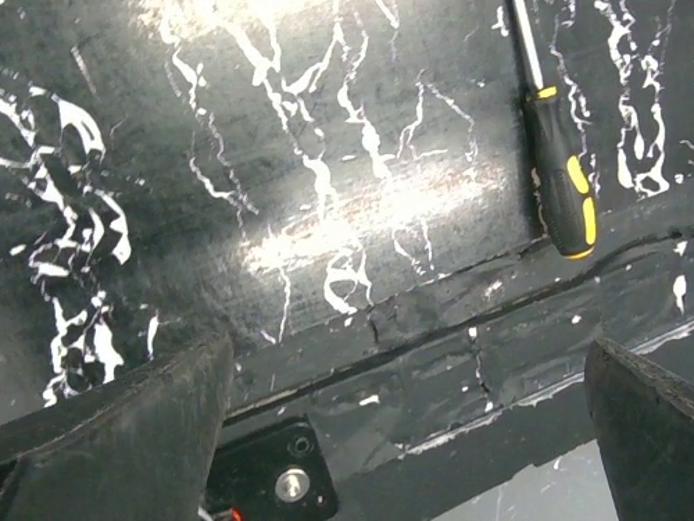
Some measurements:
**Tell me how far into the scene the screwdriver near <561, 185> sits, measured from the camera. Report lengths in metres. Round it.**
0.34 metres.

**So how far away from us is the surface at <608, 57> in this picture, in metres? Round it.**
0.35 metres.

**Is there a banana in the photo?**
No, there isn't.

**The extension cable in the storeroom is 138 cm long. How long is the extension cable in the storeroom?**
The extension cable is 138 cm long.

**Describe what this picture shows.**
A screwdriver with a black and yellow handle lies on a shiny black surface with white marbled veins, seen from above with dark gripper fingers at the bottom of the view.

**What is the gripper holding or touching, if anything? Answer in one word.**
Nothing

